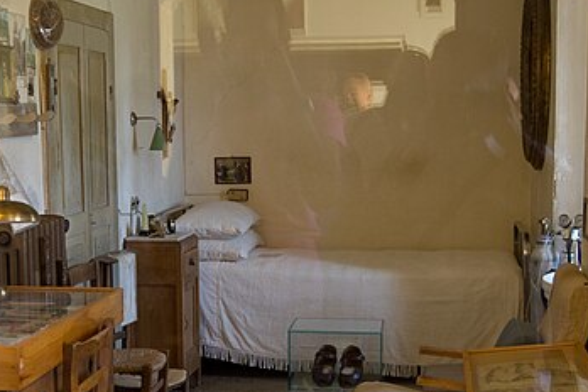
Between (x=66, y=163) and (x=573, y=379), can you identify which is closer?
(x=573, y=379)

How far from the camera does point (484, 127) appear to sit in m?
5.99

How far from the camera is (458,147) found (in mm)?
5986

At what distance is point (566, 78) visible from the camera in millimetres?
5068

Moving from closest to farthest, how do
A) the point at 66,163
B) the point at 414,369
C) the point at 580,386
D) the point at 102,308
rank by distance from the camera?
1. the point at 580,386
2. the point at 102,308
3. the point at 66,163
4. the point at 414,369

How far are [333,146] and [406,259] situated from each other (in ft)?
2.25

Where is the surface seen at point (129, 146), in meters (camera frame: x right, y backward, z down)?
(-0.79, -5.53, -0.24)

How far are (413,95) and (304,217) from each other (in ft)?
2.74

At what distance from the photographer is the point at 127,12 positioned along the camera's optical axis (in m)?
5.54

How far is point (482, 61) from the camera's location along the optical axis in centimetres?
596

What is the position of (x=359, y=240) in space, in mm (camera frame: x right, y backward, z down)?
(337, -6029, 232)

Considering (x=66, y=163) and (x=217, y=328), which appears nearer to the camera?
(x=66, y=163)

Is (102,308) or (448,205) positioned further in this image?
(448,205)

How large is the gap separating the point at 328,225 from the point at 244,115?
0.72 metres

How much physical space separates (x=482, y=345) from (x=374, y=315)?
536 millimetres

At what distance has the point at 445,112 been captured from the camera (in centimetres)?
598

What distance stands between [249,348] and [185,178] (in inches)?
39.0

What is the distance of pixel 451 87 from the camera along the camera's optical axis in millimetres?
5980

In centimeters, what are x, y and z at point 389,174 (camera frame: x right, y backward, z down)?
(49, -597, -11)

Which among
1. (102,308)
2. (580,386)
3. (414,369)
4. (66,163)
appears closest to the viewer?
(580,386)

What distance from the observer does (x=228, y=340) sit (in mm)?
5787

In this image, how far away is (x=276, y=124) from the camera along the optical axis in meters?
6.01

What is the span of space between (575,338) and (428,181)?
2.56 m
